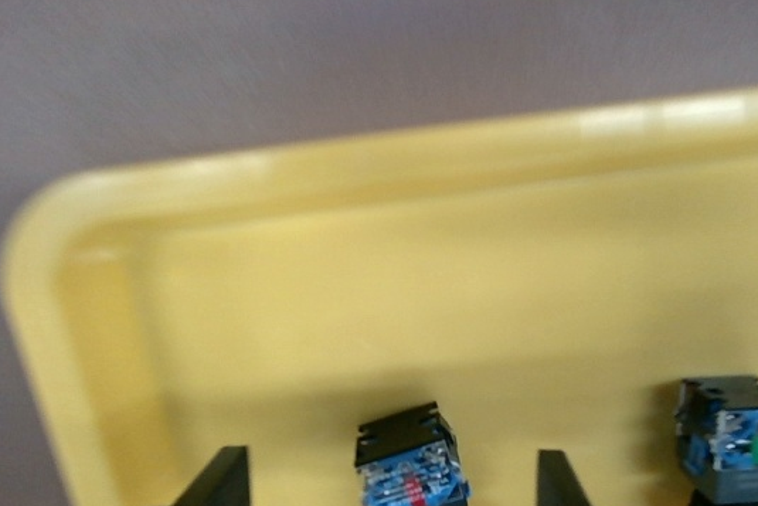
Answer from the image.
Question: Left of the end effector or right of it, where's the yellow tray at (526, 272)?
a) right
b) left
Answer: a

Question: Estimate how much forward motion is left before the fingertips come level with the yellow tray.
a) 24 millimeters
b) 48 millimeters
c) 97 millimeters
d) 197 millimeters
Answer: b

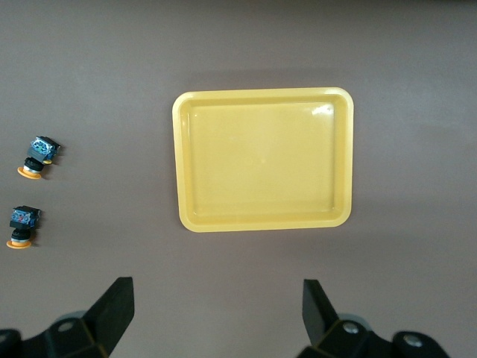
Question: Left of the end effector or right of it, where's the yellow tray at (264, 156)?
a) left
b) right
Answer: b

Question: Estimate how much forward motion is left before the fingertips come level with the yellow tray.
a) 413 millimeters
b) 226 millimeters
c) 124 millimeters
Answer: a

